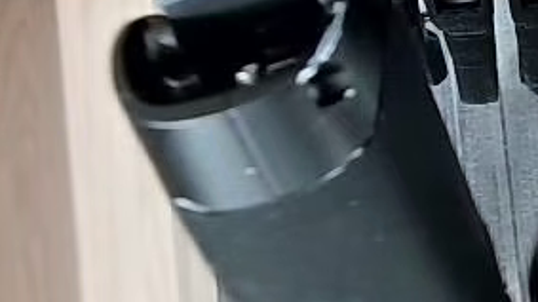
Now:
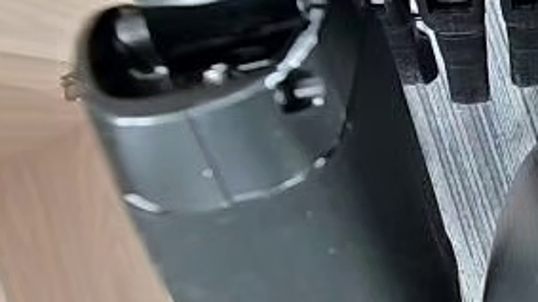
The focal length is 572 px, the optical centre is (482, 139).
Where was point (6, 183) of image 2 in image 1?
out of view
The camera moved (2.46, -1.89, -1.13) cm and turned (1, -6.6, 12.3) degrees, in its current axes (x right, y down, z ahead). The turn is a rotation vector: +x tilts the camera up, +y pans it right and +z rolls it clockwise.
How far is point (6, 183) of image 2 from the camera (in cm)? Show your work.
Match in image 1: out of view, so can't triangulate
Depth: about 65.2 cm
